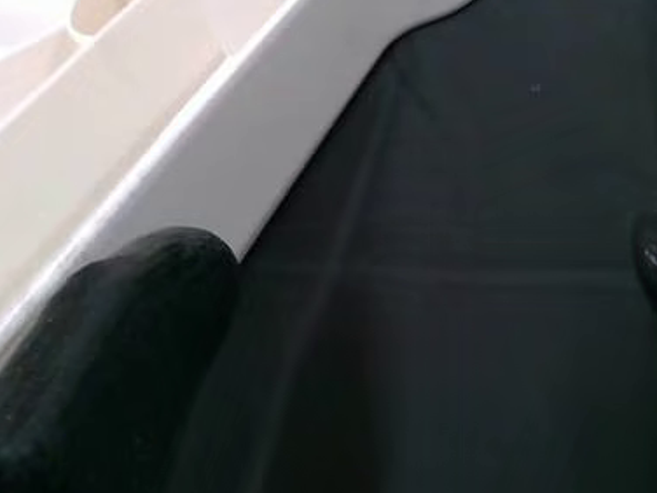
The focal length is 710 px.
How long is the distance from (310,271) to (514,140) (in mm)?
55

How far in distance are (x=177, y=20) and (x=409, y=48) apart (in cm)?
6.4

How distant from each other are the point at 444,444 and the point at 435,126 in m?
0.081

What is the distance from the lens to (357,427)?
4.88 inches

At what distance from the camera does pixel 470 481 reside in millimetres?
111

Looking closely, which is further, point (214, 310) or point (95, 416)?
point (214, 310)

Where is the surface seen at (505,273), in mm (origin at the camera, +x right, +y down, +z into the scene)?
(34, 5, 134)

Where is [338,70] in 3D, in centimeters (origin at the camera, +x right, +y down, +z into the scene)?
(0.2, -4.3, 17.1)

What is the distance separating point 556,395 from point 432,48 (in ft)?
0.367

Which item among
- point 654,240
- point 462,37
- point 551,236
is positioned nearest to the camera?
point 654,240

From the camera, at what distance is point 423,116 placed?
0.174 meters

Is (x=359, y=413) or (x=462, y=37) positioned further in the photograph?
(x=462, y=37)

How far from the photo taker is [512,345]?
4.86 inches

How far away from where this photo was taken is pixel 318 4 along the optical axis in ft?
0.507

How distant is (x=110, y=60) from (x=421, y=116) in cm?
7.6

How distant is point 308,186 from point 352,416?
0.063m

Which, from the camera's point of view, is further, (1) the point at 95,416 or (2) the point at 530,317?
(2) the point at 530,317

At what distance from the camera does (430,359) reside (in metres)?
0.128

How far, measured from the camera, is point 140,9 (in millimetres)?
174

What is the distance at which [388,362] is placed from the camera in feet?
0.428

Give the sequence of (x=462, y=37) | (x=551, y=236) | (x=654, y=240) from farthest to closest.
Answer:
(x=462, y=37) > (x=551, y=236) > (x=654, y=240)

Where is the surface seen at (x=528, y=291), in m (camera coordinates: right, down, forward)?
(0.037, 0.008, 0.129)

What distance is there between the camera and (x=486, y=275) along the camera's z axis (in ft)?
0.444
